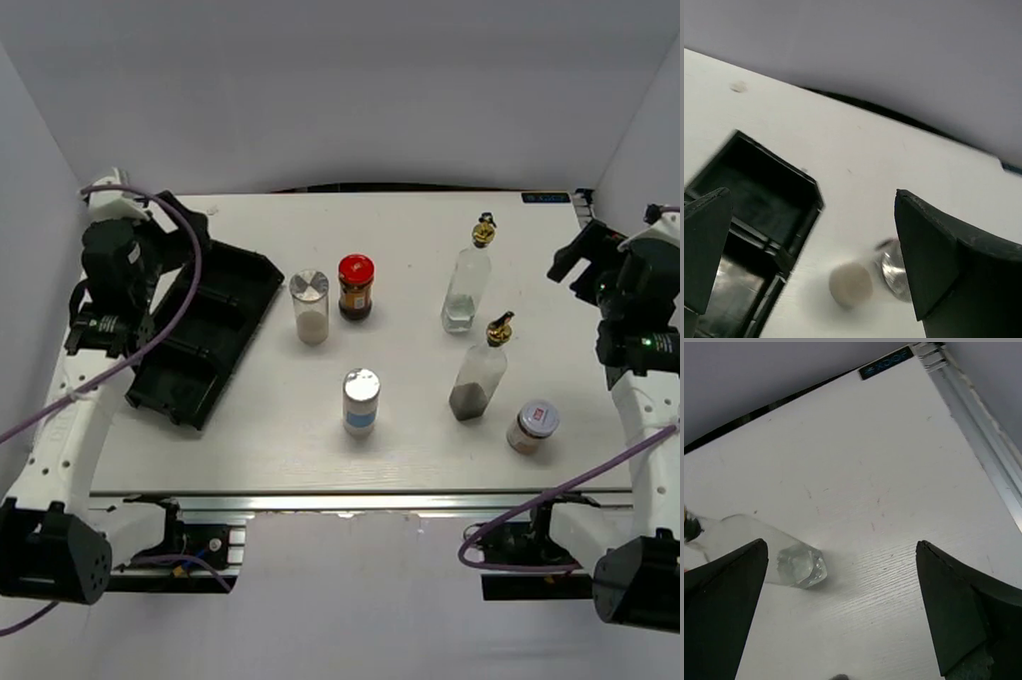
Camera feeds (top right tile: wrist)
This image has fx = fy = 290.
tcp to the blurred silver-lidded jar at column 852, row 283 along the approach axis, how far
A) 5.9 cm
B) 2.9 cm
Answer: A)
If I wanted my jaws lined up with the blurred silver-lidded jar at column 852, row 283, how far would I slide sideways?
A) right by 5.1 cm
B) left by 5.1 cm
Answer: A)
